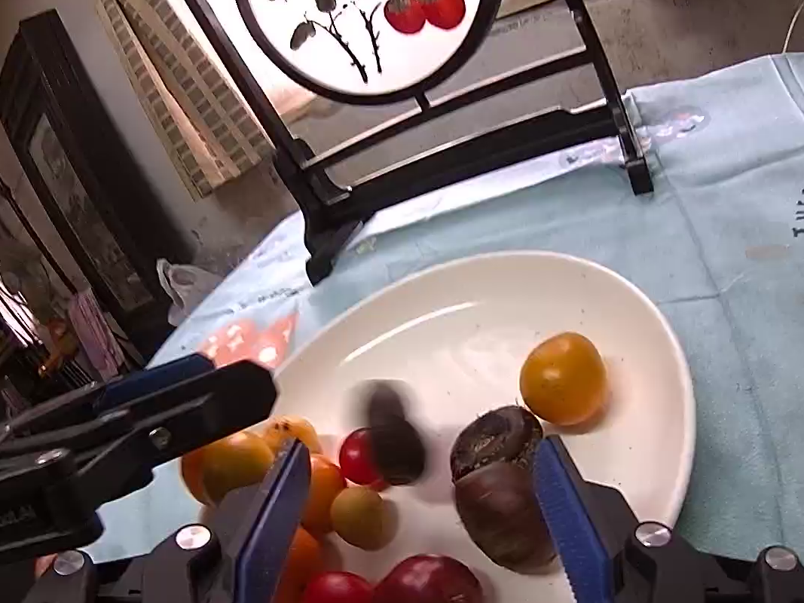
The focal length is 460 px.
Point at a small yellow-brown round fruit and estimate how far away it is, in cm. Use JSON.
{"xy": [564, 378], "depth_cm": 17.9}
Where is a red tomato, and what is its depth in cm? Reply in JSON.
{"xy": [337, 602], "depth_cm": 15.2}
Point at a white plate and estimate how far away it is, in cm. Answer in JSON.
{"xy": [454, 330], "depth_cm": 28.4}
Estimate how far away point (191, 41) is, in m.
0.939
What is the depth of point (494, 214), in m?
0.408
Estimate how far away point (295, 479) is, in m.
0.107
